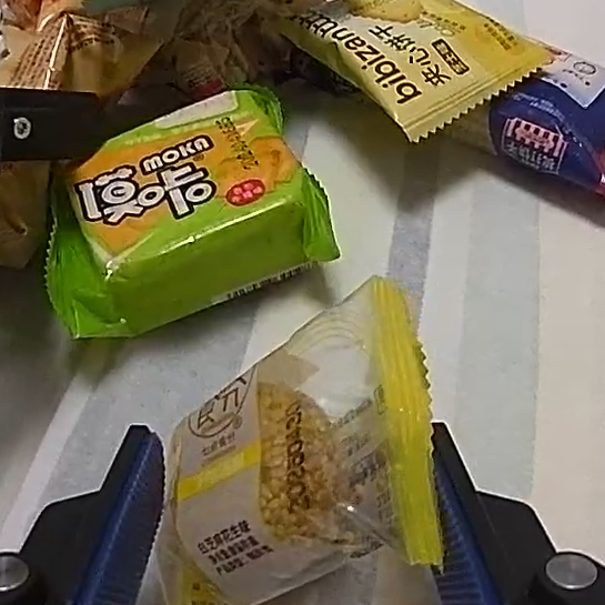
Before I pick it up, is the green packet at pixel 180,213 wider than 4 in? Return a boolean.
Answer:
false
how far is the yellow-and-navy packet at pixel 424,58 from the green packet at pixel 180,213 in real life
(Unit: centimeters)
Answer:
8 cm
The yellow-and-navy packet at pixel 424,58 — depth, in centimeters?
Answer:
18 cm
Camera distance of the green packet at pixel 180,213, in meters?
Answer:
0.16 m
